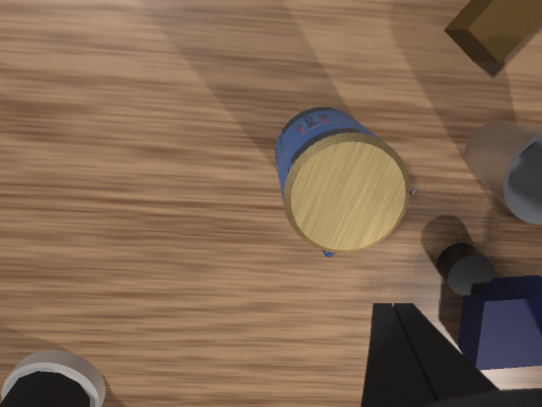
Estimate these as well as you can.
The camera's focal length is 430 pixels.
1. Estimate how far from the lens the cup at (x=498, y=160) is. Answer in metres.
The depth is 0.291 m.
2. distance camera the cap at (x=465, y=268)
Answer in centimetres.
It's about 36.4 cm away.
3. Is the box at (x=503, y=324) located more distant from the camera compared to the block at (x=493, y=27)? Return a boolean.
true
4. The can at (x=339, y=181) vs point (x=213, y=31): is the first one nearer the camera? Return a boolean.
true
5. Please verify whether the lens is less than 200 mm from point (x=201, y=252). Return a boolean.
false
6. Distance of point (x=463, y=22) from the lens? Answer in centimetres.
29.6 cm, roughly.
